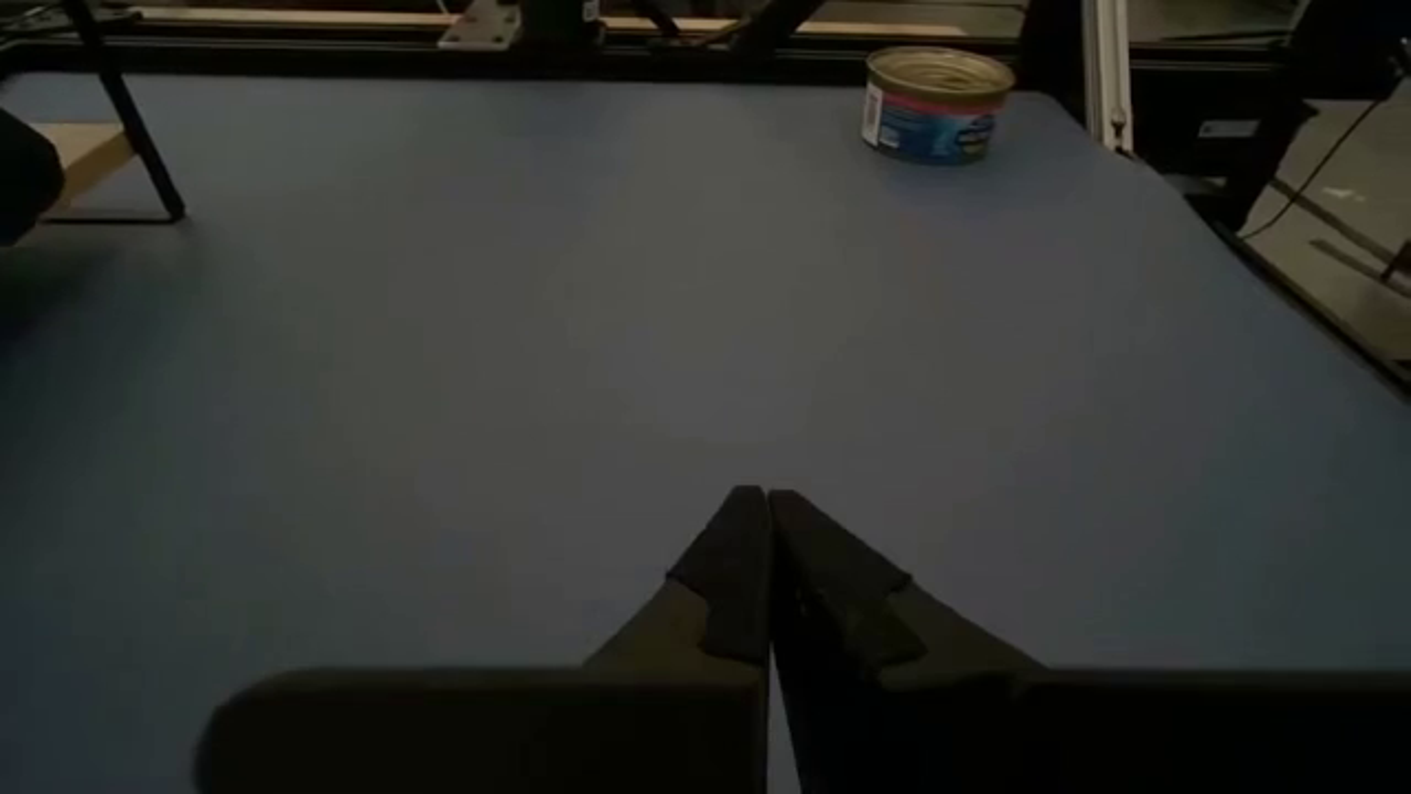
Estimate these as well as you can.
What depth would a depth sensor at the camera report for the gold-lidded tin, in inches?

15

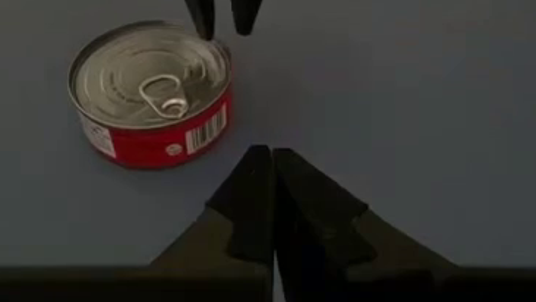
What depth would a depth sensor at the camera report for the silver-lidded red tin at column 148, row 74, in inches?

10

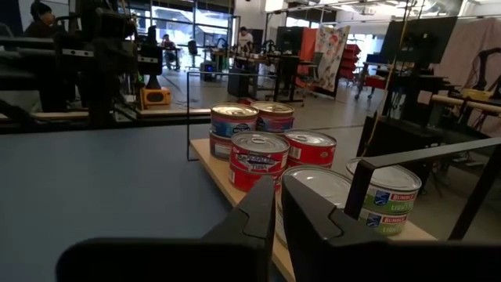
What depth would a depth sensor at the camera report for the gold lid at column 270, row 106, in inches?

20

